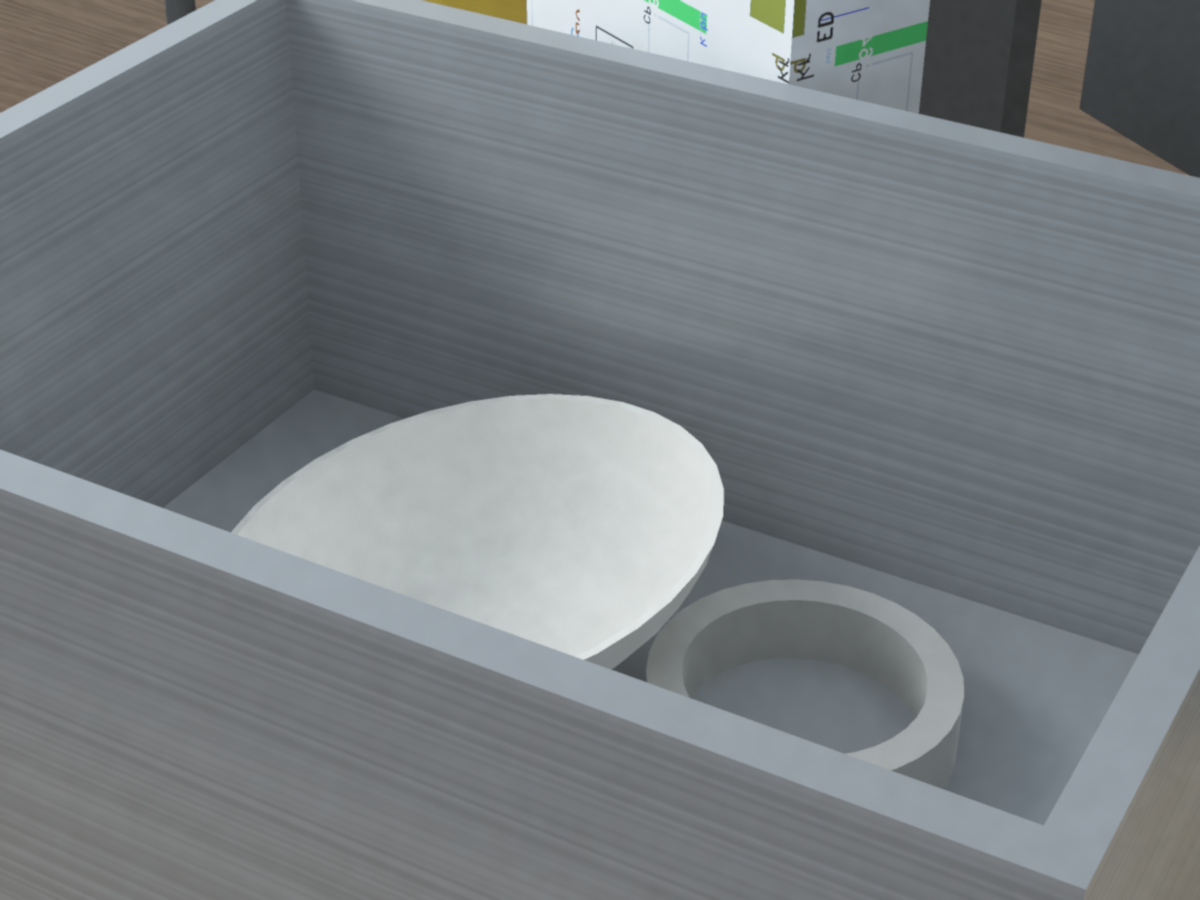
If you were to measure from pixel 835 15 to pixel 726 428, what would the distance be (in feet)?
0.492

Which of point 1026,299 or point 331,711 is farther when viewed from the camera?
point 1026,299

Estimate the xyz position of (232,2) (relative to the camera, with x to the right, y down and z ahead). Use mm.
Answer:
(-127, -154, 747)

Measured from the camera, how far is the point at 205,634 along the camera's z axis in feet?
1.598

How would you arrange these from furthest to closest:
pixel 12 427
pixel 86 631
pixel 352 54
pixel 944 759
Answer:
pixel 352 54 → pixel 12 427 → pixel 944 759 → pixel 86 631

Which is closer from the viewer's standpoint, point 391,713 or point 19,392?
point 391,713

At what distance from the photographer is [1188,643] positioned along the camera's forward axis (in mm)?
455

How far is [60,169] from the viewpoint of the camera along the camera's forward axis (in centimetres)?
68.3

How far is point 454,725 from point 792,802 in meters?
0.079

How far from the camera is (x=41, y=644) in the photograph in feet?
1.708

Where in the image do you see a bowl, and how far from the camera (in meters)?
(514, 517), 0.753 meters

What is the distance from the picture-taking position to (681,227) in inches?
28.62

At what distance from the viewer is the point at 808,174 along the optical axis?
2.271ft

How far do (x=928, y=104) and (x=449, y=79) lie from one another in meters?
1.348

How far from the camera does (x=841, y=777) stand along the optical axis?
419 mm

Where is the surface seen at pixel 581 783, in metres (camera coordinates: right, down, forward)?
(-0.004, 0.069, 0.449)

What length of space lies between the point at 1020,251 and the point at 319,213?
273mm

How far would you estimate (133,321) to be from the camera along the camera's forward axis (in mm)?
738
